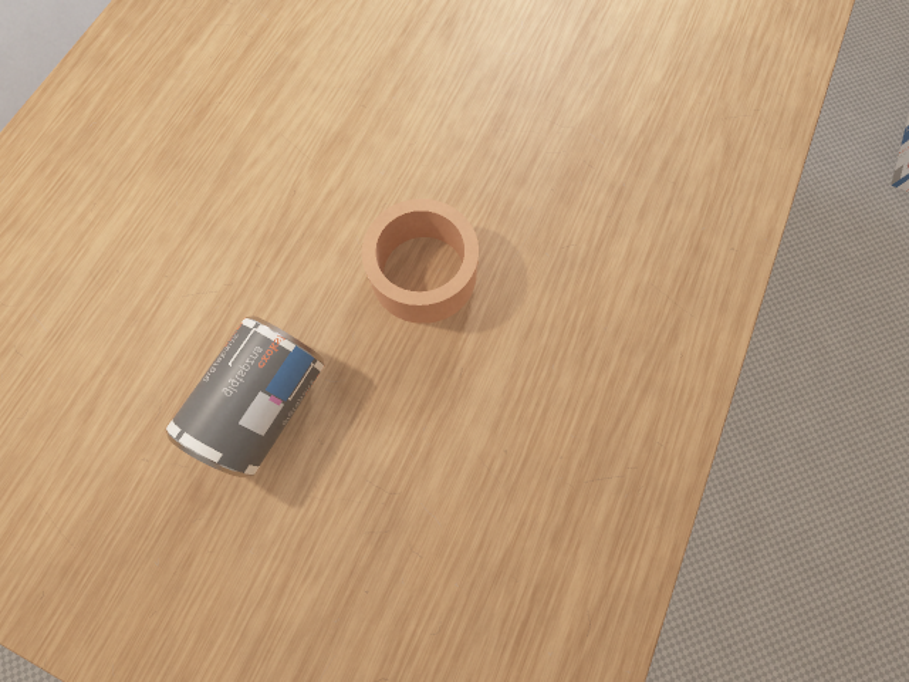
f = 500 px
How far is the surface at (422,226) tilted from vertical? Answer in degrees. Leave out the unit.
0
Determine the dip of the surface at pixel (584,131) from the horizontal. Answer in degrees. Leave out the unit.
0
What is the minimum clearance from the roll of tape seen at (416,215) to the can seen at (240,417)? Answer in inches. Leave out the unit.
2.8
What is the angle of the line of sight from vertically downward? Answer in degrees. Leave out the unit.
16
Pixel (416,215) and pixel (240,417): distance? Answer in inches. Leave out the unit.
8.7
